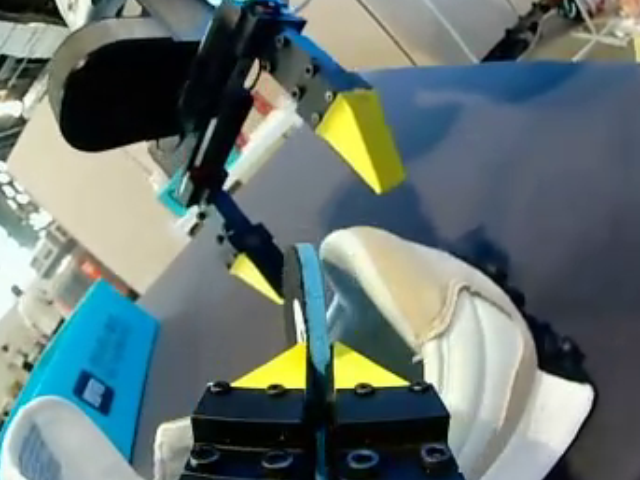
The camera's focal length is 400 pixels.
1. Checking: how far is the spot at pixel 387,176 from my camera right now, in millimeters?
Approximately 148 millimeters.
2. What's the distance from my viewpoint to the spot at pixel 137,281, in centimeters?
Approximately 259.0 centimeters.
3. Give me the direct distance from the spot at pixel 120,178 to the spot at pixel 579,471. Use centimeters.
Approximately 257.1 centimeters.
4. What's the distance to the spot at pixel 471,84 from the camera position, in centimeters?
Approximately 40.0 centimeters.
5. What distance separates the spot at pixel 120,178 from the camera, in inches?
Approximately 88.4 inches.
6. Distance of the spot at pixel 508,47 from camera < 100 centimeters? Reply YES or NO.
NO.
